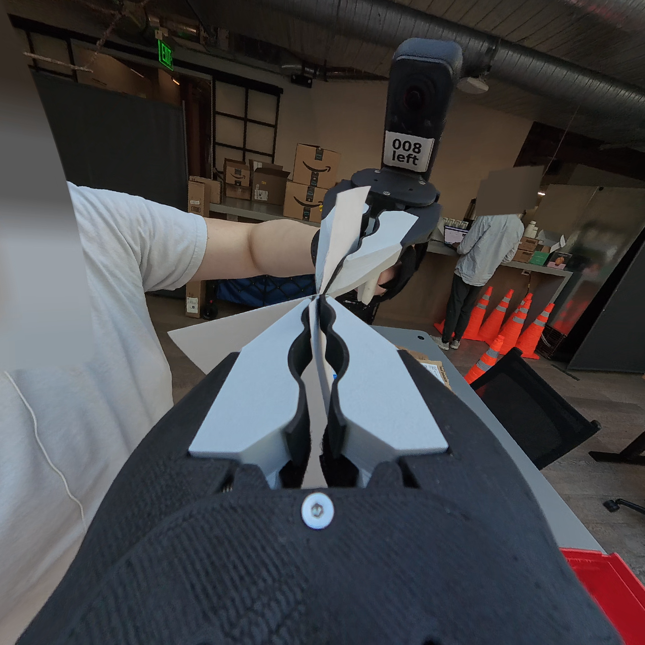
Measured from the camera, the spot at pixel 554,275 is 335.7cm away.
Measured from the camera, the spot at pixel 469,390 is 107.3cm away.
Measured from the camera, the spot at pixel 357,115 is 421.7cm away.
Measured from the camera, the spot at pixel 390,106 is 20.1cm away.
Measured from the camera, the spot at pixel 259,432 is 6.8cm away.
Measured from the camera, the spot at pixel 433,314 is 364.5cm away.
